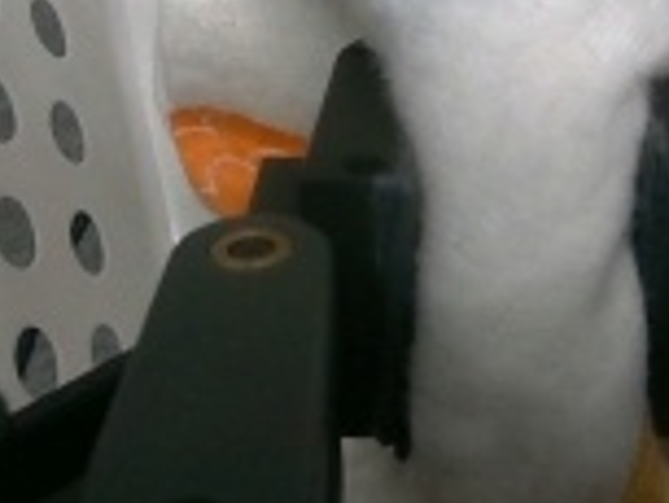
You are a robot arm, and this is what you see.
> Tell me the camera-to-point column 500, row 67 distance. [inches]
3.2 inches
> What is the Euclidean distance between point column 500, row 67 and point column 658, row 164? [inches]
0.7 inches
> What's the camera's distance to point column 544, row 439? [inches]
3.5 inches
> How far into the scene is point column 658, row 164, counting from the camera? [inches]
3.3 inches
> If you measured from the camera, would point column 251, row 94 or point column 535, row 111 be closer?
point column 535, row 111
